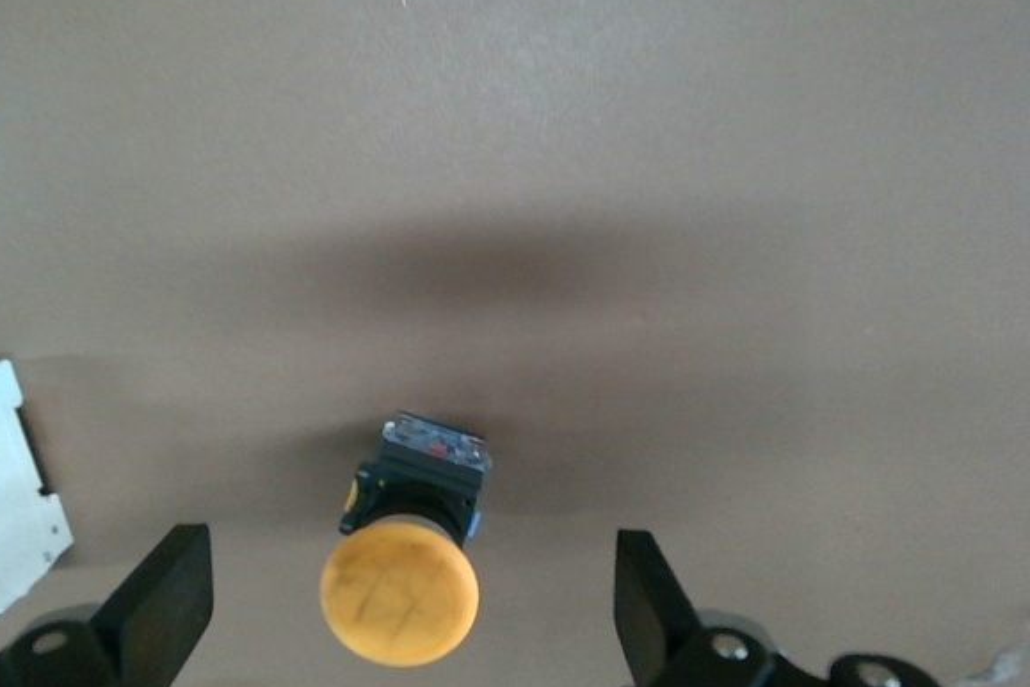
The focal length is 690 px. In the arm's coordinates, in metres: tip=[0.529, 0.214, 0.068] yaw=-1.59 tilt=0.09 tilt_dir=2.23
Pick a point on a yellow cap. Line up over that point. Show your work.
Yellow cap: at (399, 595)
Going straight down, the gripper lands at: (421, 542)
Offset right in the picture ≈ -0.006 m
Offset up in the picture ≈ -0.012 m
Picture right, in the arm's axes = (cos(yaw), sin(yaw)) = (cos(-1.59), sin(-1.59)) = (-0.019, -1.000)
Picture up, in the arm's axes = (-sin(yaw), cos(yaw)) = (1.000, -0.019)
Move = offset right × picture right + offset up × picture up = -0.006 × (-0.019, -1.000) + (-0.012) × (1.000, -0.019) = (-0.012, 0.006) m
Target = tip + move = (0.529, 0.214) + (-0.012, 0.006) = (0.517, 0.220) m
Distance to move = √((-0.012)² + 0.006²) = 0.013 m
Already lined up (within 0.02 m)? 0.013 < 0.02, so yes
